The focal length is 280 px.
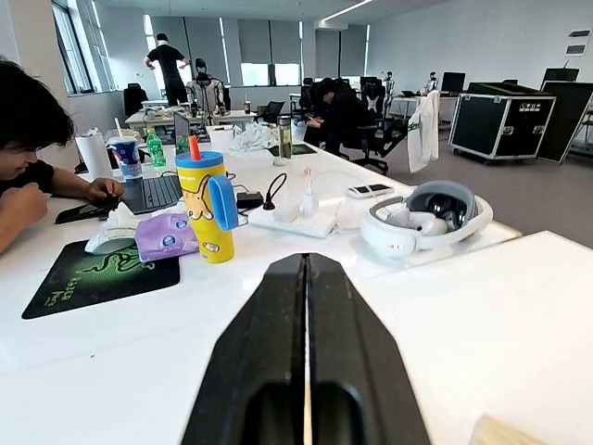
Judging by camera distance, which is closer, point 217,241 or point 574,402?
point 574,402

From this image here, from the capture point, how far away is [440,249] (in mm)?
607

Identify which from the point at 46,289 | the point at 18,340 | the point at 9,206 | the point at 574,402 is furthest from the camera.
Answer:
the point at 9,206

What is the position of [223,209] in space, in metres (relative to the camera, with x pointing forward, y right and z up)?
(0.498, -0.141, 0.060)

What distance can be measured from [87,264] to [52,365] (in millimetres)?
280

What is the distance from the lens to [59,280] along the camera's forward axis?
542mm

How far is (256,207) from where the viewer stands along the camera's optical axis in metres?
0.85

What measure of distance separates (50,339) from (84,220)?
49.2 cm

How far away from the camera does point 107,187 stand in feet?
2.79

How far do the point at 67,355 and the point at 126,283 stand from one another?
0.552 feet

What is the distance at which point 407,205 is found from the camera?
0.70 m

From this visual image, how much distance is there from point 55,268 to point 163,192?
0.44 metres

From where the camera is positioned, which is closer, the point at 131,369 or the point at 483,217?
the point at 131,369

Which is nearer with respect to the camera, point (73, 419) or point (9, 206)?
point (73, 419)

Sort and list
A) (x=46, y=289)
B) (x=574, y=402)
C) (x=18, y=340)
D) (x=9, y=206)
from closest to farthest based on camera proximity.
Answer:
(x=574, y=402) → (x=18, y=340) → (x=46, y=289) → (x=9, y=206)

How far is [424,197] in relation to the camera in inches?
27.66

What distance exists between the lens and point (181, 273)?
55.6 centimetres

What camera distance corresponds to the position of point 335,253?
2.006 feet

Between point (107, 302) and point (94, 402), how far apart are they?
202 mm

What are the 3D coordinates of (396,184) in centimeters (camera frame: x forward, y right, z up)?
(97.8, 32.6, 20.5)

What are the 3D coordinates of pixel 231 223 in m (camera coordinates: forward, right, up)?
(0.514, -0.132, 0.035)

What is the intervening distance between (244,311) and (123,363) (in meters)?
0.40

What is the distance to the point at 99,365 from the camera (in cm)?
36.9
